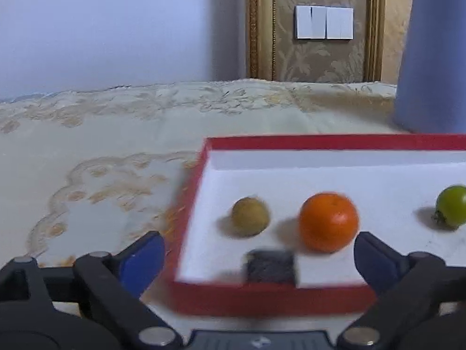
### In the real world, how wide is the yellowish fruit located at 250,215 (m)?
~0.027 m.

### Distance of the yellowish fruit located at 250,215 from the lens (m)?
~0.241 m.

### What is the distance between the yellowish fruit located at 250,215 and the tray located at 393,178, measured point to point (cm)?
~15.7 cm.

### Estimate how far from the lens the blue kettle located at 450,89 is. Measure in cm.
~38.3 cm.

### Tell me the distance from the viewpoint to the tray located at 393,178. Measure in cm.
~31.8 cm.

